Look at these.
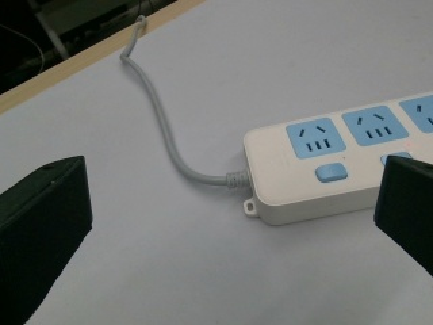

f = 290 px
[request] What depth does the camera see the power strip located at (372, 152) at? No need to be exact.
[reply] around 19cm
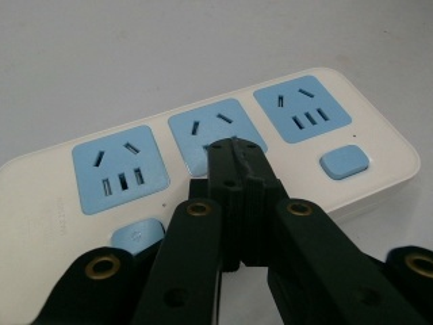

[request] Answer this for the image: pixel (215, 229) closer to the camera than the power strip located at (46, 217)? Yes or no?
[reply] yes
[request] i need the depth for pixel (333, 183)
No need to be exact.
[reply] around 11cm
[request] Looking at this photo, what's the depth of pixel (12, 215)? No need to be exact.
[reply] around 11cm
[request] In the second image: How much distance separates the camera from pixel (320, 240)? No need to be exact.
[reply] around 6cm
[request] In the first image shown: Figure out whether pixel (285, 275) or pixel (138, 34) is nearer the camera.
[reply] pixel (285, 275)
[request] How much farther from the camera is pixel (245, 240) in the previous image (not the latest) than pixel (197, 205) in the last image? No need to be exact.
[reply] 13cm
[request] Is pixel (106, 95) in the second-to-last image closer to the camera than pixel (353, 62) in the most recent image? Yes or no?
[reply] no
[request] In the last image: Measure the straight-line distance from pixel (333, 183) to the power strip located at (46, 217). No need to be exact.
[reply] around 11cm
